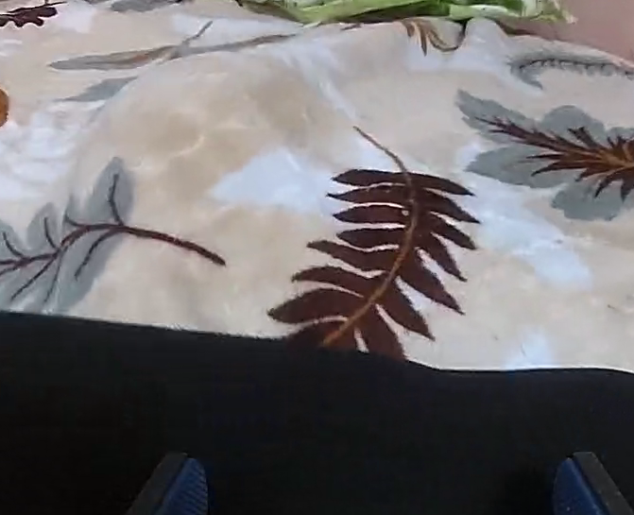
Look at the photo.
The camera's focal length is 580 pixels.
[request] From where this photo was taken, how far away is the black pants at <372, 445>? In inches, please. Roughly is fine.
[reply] The black pants at <372, 445> sits about 5 in away.
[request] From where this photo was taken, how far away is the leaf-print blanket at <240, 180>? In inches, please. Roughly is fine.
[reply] The leaf-print blanket at <240, 180> sits about 8 in away.
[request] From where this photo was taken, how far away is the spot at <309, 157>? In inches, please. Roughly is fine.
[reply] The spot at <309, 157> sits about 9 in away.
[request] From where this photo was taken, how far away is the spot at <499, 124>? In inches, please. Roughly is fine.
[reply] The spot at <499, 124> sits about 12 in away.
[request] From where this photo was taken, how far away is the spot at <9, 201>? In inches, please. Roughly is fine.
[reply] The spot at <9, 201> sits about 8 in away.
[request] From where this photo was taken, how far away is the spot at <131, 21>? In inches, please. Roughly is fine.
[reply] The spot at <131, 21> sits about 15 in away.
